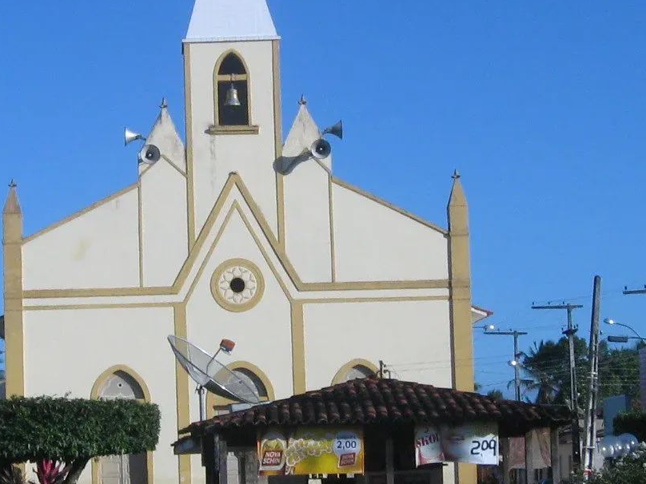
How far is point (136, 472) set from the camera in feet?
132

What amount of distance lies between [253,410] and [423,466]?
2.43 m

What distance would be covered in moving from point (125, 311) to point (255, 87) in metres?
6.63

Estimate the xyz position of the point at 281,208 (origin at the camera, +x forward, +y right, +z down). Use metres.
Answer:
(41.14, -1.07, -0.84)

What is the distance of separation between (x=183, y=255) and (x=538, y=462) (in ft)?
45.6

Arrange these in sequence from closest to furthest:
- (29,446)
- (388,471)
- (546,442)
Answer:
(388,471)
(546,442)
(29,446)

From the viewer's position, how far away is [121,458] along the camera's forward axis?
4018 cm

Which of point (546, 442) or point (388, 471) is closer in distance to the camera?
point (388, 471)

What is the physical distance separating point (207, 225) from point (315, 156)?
10.8 ft

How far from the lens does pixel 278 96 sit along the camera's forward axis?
41.4 metres

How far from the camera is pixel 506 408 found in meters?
21.2

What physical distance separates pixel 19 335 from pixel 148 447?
7.71m

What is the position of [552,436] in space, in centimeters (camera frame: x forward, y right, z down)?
(2338, 326, 278)

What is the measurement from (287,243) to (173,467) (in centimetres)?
631

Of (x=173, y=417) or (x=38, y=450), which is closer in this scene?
(x=38, y=450)

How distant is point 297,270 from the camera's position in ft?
134

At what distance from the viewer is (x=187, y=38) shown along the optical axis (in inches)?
1622

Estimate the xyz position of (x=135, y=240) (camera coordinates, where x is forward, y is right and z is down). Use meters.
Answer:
(40.77, -4.75, -0.05)

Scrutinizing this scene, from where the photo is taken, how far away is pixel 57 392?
40.2 metres

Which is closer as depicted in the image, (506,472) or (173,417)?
(506,472)

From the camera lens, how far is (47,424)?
31985 millimetres

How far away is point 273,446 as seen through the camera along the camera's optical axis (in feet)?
67.9

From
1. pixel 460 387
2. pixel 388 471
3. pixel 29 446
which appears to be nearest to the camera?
pixel 388 471
